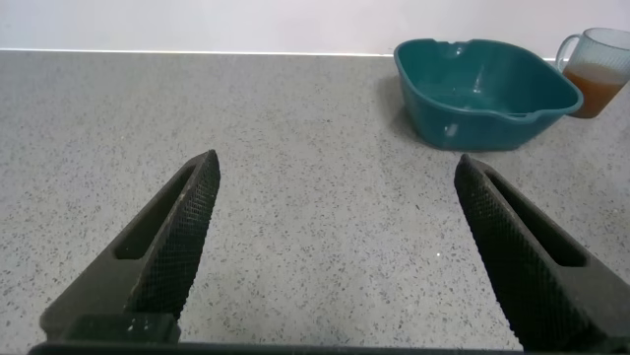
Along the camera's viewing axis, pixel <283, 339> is 24.7cm out.
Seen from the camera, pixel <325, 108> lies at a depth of 48.5cm.
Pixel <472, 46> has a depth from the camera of 49.4cm.
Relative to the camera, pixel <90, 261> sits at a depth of 29.0cm.
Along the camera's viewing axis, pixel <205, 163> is 11.1cm out.
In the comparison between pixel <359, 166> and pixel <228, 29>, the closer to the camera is pixel <359, 166>.
